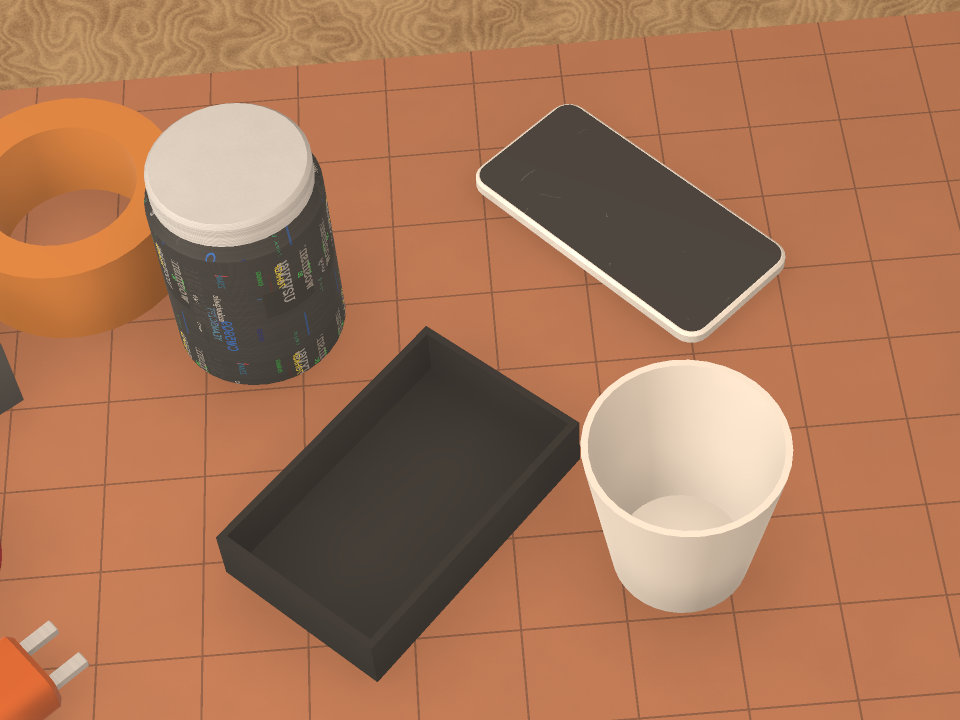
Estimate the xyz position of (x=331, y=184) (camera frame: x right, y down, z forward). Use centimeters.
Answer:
(-7.7, -9.1, 106.7)

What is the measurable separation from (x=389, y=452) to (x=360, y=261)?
118mm

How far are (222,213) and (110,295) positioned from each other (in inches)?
4.85

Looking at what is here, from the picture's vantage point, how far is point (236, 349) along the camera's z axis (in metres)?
0.965

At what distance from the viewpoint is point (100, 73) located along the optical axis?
5.274 ft

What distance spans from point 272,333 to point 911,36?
1.296ft

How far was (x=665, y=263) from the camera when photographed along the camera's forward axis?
1.016 m

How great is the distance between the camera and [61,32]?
1569 millimetres

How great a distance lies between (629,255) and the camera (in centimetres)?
102.0

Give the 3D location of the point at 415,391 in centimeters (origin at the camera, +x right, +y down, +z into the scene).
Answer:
(-3.1, 1.5, 98.5)

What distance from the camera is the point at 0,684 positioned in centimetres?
88.1

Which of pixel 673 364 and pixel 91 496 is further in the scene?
pixel 91 496

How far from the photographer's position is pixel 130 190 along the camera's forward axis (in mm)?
1060

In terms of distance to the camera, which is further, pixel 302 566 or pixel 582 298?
pixel 582 298

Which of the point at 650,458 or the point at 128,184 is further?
the point at 128,184

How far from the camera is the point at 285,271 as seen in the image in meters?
0.928

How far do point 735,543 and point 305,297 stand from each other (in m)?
0.236
